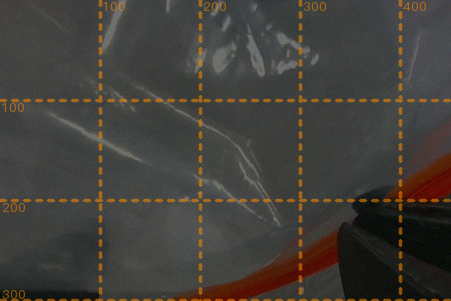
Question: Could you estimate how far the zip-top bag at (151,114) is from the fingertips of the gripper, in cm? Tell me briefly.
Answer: Approximately 21.1 cm.

